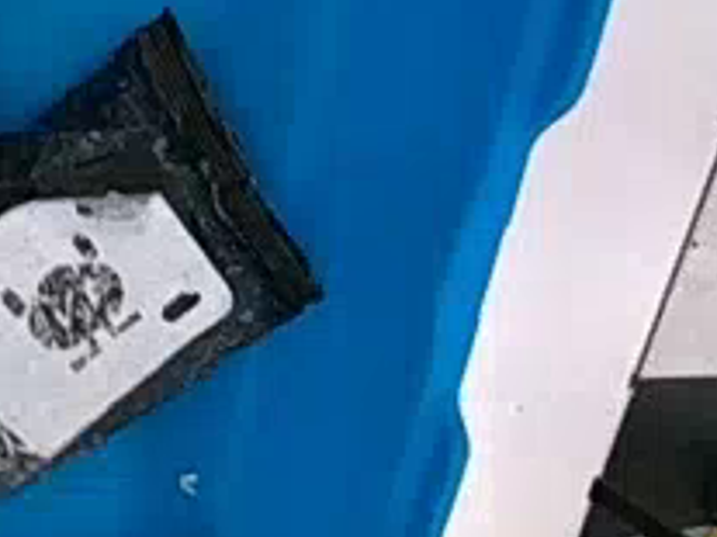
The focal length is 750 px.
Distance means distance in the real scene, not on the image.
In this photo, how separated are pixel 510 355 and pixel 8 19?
0.223 metres

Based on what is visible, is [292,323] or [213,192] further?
[292,323]

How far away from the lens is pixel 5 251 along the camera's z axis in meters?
0.164

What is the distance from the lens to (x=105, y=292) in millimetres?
179

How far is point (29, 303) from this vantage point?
0.555 feet

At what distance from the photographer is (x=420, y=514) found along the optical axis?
20.6 cm

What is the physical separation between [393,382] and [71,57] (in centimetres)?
12.4

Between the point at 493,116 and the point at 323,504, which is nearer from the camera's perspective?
the point at 493,116

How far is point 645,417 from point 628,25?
1.711m

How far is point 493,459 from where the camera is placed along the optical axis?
1.088 feet

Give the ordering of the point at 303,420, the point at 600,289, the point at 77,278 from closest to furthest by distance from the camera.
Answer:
1. the point at 77,278
2. the point at 303,420
3. the point at 600,289

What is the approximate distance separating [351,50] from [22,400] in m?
0.131

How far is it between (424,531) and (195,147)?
12.2 centimetres

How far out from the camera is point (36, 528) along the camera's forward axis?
224mm

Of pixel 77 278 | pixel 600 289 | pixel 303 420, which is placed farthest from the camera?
pixel 600 289

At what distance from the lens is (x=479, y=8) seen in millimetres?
190

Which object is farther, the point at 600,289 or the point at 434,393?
the point at 600,289

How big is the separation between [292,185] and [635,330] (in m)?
0.198

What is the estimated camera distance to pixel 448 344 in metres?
0.198

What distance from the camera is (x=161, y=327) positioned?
189 mm

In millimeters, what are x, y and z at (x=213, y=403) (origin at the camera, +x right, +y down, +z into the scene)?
(-48, 45, 241)

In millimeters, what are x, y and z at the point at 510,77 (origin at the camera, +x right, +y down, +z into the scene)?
(34, -44, 184)

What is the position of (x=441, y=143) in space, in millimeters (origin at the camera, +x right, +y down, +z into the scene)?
(20, -31, 196)
